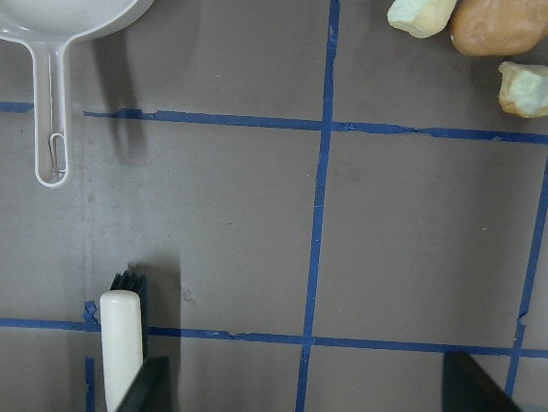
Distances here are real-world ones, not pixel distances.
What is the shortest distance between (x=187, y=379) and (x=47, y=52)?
1.213 ft

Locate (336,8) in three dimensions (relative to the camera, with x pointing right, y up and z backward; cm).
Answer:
(6.2, 19.5, -44.2)

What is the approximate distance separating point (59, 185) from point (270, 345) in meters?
0.281

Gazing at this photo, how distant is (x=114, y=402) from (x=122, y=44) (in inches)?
14.45

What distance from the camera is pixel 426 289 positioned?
49.7cm

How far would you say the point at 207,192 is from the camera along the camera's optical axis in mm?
476

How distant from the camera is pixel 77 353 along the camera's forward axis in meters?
0.511

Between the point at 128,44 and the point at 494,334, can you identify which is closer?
the point at 128,44

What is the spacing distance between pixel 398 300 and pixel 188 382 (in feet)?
0.839

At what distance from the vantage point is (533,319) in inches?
19.84

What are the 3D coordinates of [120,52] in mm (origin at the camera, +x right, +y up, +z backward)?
(-155, 154, -450)

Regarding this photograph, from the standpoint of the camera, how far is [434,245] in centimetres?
48.8

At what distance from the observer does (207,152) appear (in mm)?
469

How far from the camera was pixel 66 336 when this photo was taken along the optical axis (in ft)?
1.662

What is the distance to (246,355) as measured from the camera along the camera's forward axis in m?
0.511

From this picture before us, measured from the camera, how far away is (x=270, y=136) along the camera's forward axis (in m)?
0.466

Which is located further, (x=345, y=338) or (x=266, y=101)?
(x=345, y=338)

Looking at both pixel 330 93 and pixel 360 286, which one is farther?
pixel 360 286

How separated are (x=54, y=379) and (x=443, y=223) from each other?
472 millimetres

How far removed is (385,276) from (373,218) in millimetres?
67

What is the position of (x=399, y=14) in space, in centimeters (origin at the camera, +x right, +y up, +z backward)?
(11.6, 17.7, -41.5)
